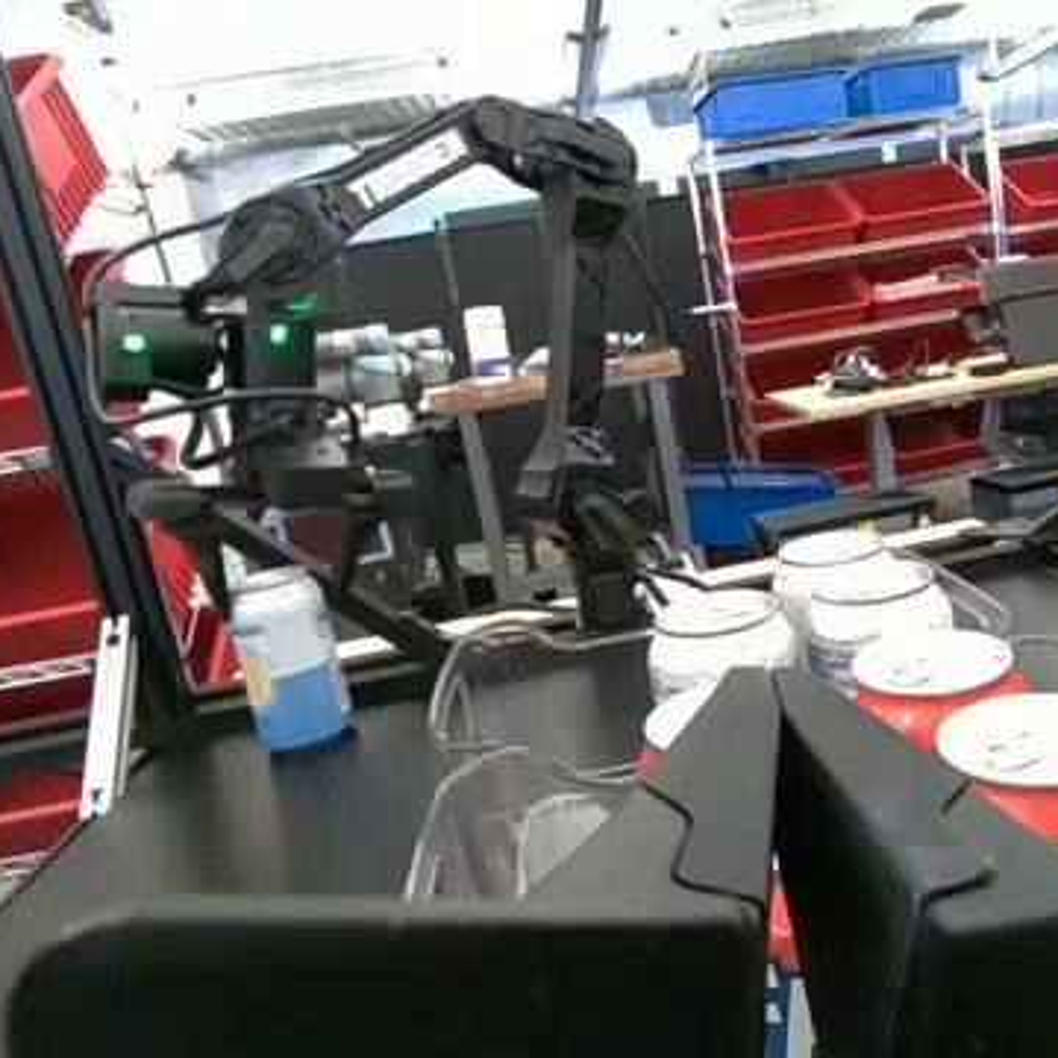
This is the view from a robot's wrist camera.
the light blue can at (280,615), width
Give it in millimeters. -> 61 millimeters
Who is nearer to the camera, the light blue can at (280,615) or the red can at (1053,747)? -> the red can
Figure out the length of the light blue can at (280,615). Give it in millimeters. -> 130 millimeters
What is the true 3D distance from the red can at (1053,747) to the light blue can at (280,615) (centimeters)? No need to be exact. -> 53 centimeters
